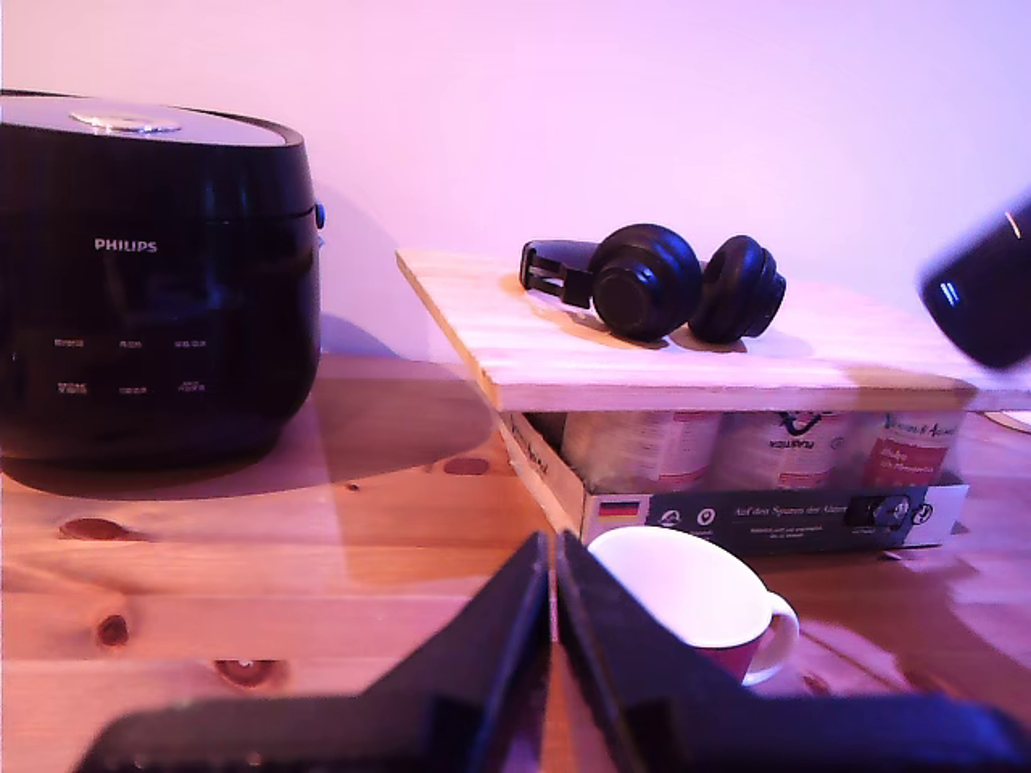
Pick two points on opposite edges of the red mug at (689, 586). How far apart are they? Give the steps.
True size ≈ 8.3 cm
Opposite edges: (606, 531), (762, 635)
Size in pixels = √((762 − 606)² + (635 − 531)²) = 187 px
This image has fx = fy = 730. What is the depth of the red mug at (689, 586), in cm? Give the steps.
Distance = focal length × true size / size in pixels = 730 × 8.3 / 187 = 32.4 cm
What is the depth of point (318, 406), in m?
0.636
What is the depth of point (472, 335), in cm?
43.4
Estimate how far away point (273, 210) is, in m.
0.455
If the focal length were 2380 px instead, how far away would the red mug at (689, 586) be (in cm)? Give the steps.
Distance = focal length × true size / size in pixels = 2380 × 8.3 / 187 = 105.6 cm
